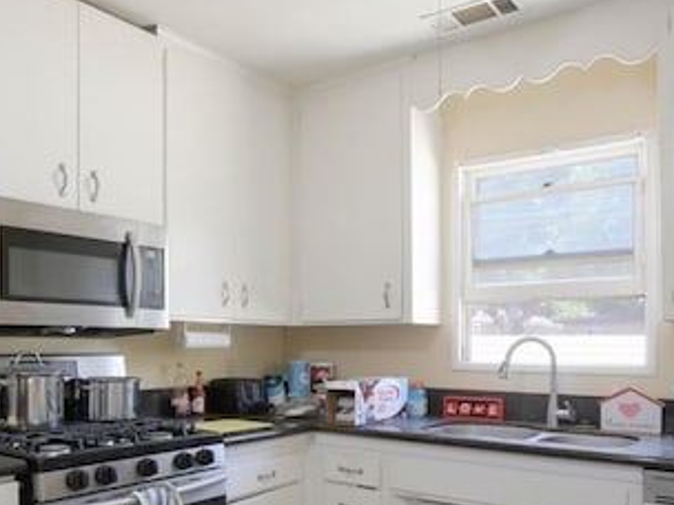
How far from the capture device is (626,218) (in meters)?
3.09

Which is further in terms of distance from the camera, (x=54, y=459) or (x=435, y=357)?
(x=435, y=357)

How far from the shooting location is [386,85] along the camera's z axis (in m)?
3.28

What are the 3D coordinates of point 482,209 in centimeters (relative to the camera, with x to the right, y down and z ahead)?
(65, -18, 342)

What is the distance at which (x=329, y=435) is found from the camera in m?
2.81

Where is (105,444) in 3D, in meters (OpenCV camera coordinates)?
(-0.69, 0.57, 1.93)

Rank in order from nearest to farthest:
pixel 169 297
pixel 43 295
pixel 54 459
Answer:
1. pixel 54 459
2. pixel 43 295
3. pixel 169 297

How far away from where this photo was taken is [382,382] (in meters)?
2.99

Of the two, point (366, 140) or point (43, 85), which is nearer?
point (43, 85)

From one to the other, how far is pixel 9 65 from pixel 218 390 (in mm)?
1599

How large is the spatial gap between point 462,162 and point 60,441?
7.47 ft

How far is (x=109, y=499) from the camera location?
6.02ft

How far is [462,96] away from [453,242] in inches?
25.8

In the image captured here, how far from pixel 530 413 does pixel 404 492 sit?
736 millimetres

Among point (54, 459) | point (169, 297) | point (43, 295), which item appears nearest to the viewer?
point (54, 459)

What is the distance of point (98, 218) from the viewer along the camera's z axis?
2.35m

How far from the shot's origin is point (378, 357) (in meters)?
3.49

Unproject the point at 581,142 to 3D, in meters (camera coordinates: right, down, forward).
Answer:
(0.99, -0.44, 3.18)

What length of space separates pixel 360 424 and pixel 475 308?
87 cm

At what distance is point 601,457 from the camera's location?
7.52ft

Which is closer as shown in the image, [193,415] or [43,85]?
[43,85]

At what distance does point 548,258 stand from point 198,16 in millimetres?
1790

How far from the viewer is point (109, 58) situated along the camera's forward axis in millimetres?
2528
